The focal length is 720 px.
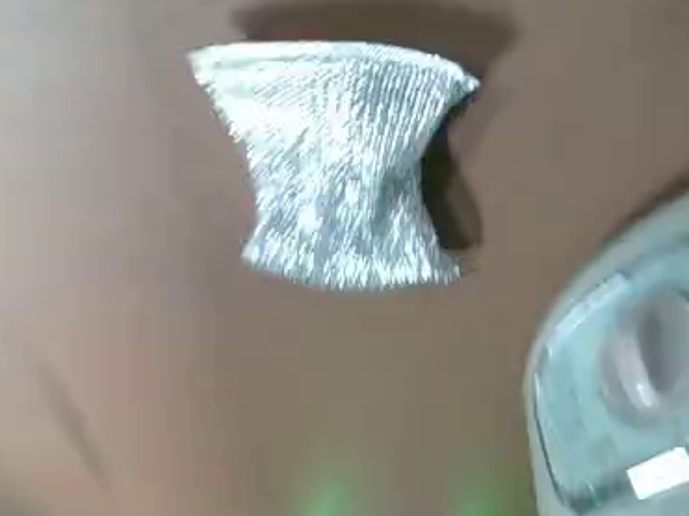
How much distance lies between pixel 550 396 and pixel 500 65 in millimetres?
119

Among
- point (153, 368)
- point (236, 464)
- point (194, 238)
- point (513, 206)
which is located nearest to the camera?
point (513, 206)

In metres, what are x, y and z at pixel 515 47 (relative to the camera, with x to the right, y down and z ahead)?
(0.054, -0.066, 0.230)

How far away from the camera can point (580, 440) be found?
0.789 ft

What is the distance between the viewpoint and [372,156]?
0.251m

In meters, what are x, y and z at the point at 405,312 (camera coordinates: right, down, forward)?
(0.028, 0.025, 0.329)

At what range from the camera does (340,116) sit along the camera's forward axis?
0.782ft

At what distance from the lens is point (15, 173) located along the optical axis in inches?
11.41

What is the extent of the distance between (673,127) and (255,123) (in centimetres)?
14.1

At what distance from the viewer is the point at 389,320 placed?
1.097 ft

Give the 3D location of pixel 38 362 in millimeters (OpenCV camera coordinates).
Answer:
(-169, 58, 392)

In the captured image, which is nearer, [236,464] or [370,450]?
[370,450]

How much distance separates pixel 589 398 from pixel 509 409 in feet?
0.467

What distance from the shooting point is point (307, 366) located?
1.205ft

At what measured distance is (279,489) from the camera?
1.559ft

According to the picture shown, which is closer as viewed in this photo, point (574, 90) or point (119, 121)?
point (574, 90)

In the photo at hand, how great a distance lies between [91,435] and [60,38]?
0.284 meters

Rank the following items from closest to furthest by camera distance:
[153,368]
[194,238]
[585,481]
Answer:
1. [585,481]
2. [194,238]
3. [153,368]

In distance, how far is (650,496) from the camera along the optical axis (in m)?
0.210

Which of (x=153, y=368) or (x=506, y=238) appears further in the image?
(x=153, y=368)

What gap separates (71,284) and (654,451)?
0.259m

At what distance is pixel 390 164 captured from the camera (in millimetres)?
253

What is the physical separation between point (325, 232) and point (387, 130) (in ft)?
0.187
